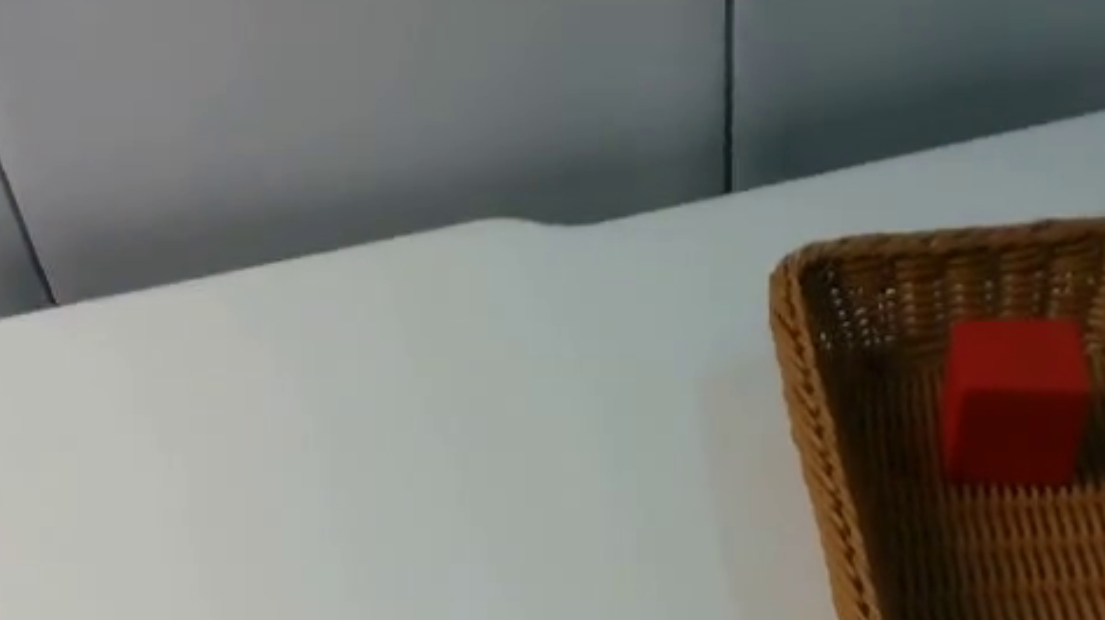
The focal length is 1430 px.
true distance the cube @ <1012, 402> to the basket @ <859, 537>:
110 mm
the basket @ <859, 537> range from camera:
518 mm
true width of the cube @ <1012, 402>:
58 mm
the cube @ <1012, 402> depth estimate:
581 mm
